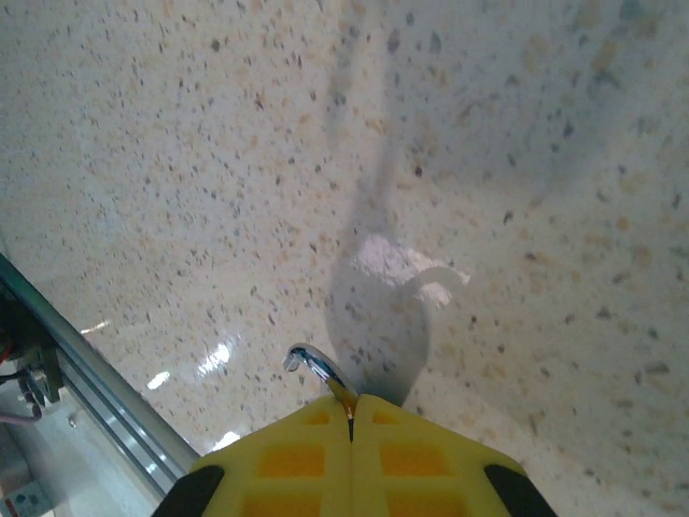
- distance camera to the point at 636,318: 3.0 inches
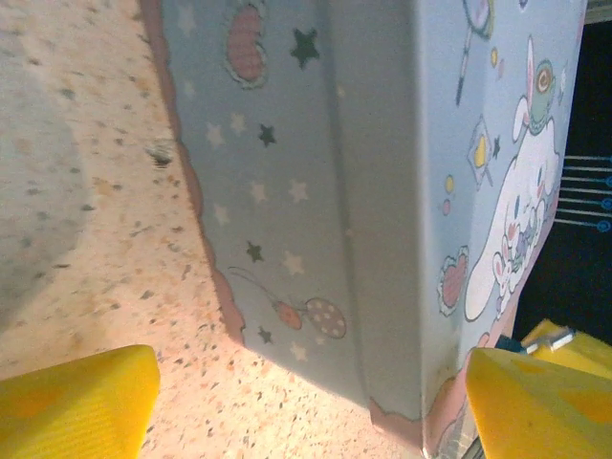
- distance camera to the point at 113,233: 3.8 inches
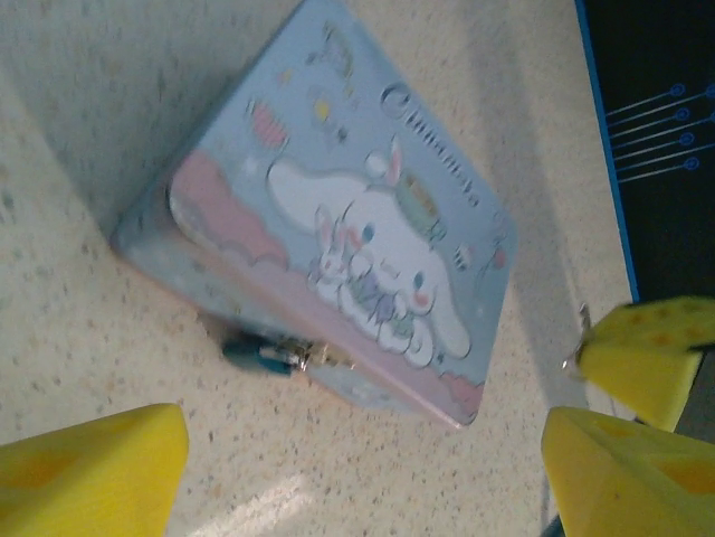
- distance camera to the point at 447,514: 11.8 inches
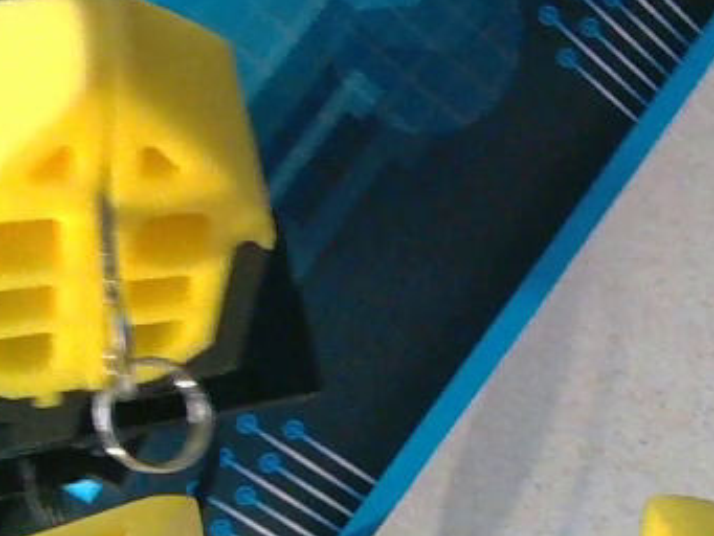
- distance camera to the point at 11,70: 3.9 inches
